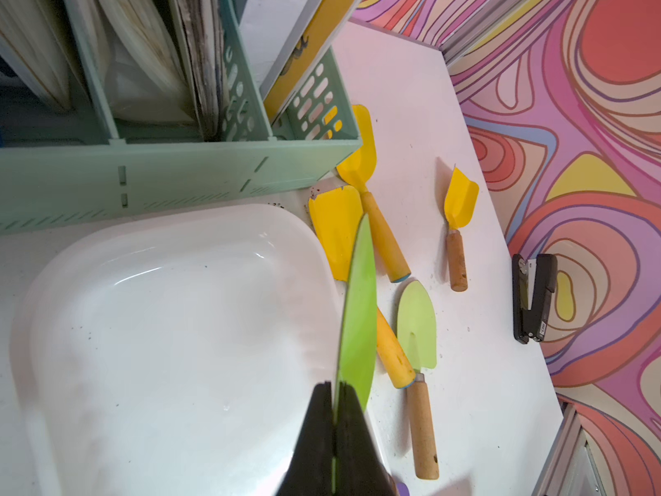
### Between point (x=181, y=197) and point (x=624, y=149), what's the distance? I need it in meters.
0.626 meters.

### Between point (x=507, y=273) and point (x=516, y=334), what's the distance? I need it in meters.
0.103 meters.

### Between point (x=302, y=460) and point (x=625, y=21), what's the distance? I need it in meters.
0.664 meters.

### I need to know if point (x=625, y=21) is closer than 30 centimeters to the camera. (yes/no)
No.

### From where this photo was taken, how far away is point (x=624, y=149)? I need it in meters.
0.433 meters.

